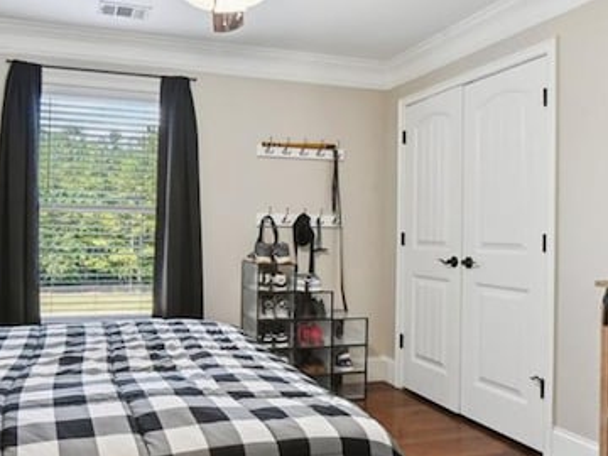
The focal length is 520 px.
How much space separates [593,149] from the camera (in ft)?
9.45

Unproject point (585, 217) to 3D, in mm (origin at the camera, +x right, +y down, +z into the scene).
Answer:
(1379, -46, 2897)

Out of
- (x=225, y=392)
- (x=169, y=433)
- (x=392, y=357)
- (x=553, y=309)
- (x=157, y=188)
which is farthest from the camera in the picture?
(x=392, y=357)

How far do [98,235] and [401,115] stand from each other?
248 cm

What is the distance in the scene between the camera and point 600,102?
2.86 meters

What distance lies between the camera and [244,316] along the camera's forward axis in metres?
3.85

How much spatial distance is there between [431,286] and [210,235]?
1.63m

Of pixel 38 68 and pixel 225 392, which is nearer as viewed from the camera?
pixel 225 392

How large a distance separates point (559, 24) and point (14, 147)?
10.7 ft

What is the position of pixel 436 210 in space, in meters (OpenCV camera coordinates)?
(0.90, -0.11, 3.86)

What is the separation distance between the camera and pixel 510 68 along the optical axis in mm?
3328

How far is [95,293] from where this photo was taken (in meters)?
3.45

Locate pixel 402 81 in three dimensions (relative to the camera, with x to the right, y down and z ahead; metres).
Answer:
(0.73, -1.12, 4.27)

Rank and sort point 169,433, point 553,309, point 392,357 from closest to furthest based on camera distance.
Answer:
1. point 169,433
2. point 553,309
3. point 392,357

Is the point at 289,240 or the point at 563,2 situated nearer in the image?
the point at 563,2

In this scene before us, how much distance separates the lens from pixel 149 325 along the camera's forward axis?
7.81ft

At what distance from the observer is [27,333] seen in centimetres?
214

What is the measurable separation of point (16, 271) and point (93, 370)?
189 centimetres

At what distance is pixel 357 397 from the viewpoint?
3881 millimetres

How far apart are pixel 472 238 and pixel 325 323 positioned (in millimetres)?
1133

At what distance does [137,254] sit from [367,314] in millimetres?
1921

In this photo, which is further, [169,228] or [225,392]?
[169,228]

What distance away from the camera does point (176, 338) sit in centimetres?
210
